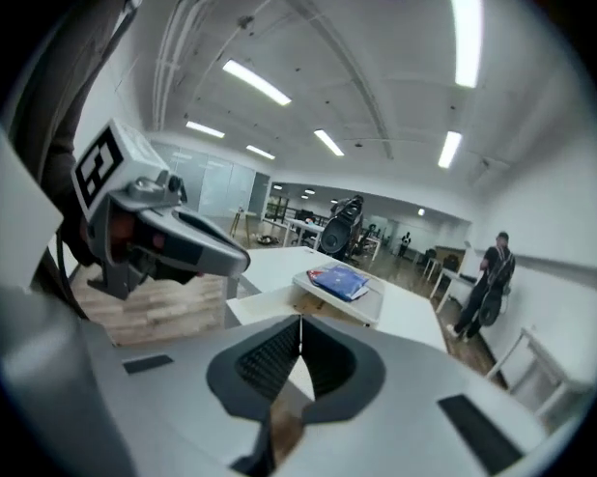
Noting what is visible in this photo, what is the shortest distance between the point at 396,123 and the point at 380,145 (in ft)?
3.68

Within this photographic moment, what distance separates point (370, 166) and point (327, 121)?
1899 mm

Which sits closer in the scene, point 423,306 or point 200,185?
point 423,306

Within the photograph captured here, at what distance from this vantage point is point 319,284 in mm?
307

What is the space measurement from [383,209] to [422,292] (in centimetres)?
319.2

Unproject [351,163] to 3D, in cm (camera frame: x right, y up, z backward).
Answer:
(175.6, 252.9, -443.2)

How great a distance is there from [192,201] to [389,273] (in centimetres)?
672.4

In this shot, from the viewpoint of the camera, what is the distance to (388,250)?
5072 millimetres

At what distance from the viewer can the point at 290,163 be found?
598.5 cm

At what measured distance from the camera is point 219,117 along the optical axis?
12.277ft

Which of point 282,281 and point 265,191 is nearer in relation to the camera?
point 282,281

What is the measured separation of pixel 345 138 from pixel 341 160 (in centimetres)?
87.6

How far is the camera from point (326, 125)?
11.366 feet

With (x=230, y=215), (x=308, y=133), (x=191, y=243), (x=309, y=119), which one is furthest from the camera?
(x=230, y=215)

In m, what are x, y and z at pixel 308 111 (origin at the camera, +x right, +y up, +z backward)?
(0.242, 3.292, -3.082)

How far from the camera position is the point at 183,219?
13.6 centimetres

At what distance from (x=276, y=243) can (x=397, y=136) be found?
399.6cm

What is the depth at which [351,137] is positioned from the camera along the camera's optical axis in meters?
3.64

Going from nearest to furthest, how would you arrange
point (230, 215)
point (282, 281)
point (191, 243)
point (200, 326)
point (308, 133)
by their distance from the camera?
point (191, 243), point (282, 281), point (200, 326), point (308, 133), point (230, 215)

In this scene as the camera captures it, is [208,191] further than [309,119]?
Yes

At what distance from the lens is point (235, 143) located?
4.88 metres

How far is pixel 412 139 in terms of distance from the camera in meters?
2.48

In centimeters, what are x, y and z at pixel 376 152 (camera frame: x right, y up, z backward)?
(235.7, 266.0, -376.1)
